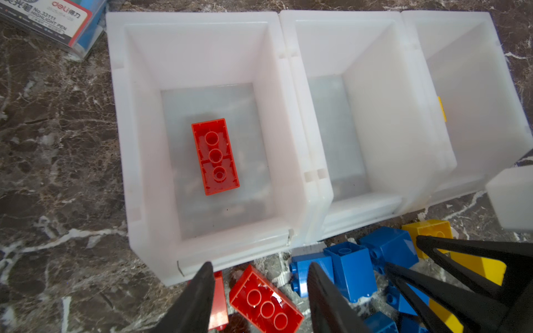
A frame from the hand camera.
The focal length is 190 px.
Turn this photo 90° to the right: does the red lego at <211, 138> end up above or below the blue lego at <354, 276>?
above
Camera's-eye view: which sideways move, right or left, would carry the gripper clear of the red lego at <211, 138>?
right
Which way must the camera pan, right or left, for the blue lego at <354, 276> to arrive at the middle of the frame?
right
